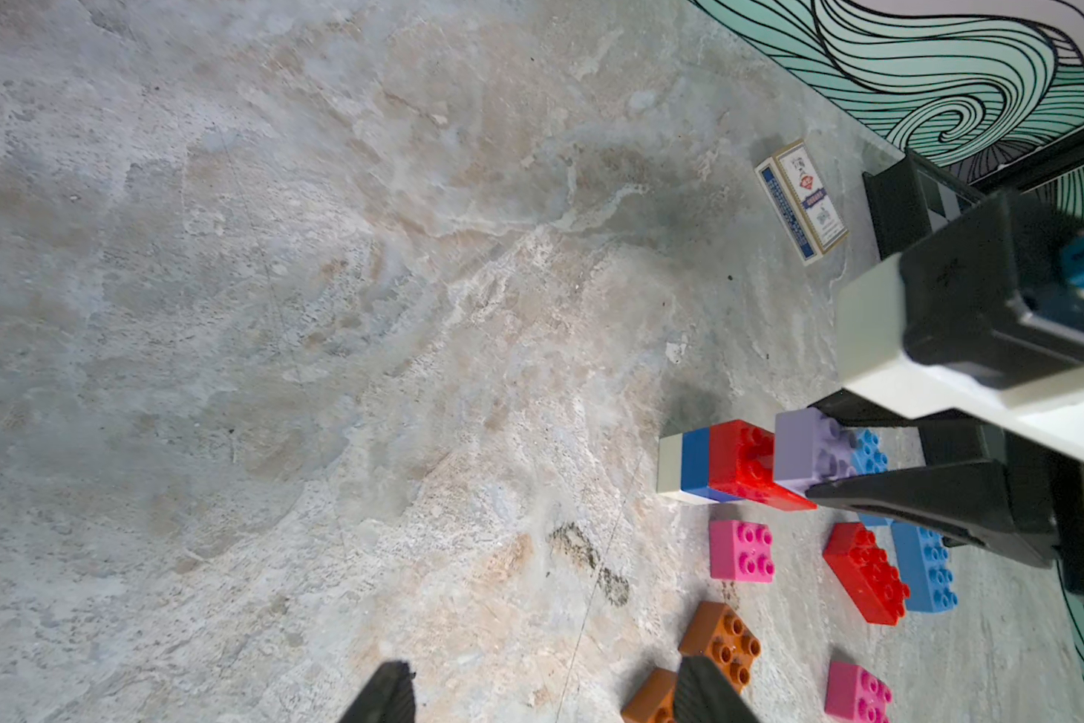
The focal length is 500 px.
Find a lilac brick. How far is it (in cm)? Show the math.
Position in the image: (811, 448)
Edge pixels: (813, 408), (815, 484)
Size in pixels = sqrt((815 - 813)^2 + (484 - 408)^2) = 76 px
Physical size: about 3.4 cm
Depth = focal length * physical size / size in pixels = 500 * 3.4 / 76 = 22.4 cm
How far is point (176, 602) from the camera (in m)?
0.177
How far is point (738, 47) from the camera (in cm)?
46.7
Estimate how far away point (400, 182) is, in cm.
25.8
